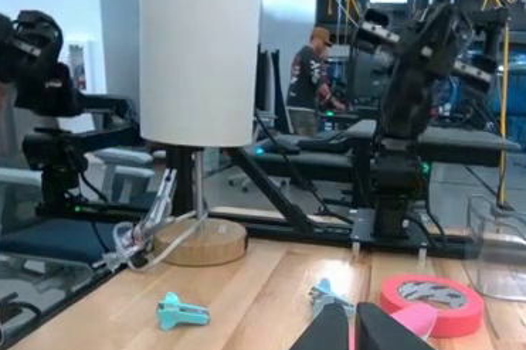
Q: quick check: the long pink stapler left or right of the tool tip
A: Right
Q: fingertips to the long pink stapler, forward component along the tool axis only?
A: Approximately 0.316m
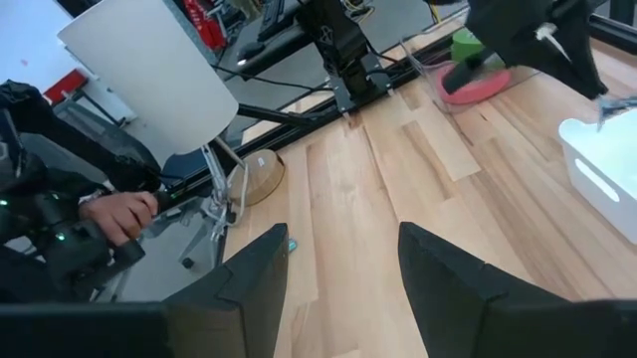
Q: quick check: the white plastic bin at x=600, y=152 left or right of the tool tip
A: Right
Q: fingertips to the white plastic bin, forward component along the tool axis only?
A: Approximately 0.201m
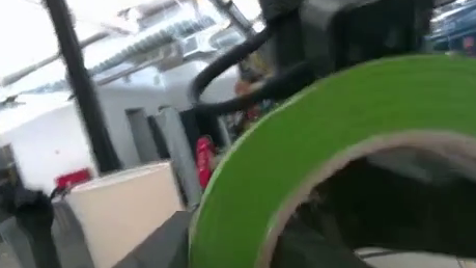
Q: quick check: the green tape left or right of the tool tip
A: Right
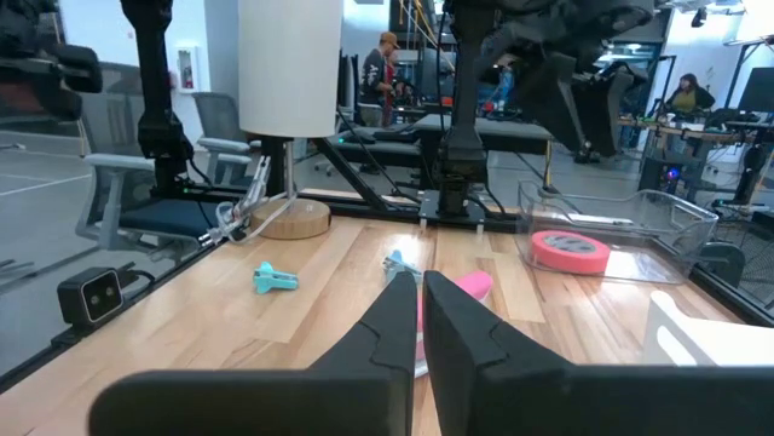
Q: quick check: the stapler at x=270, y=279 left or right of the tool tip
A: Left
